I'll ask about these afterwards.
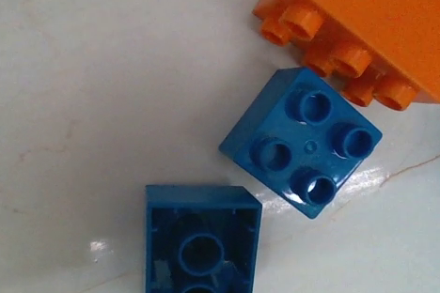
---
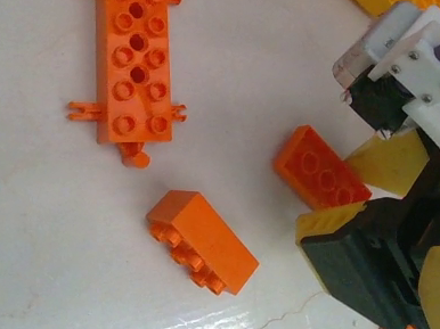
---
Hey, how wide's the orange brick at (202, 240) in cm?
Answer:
2.9 cm
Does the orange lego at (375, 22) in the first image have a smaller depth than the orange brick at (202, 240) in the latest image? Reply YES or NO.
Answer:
YES
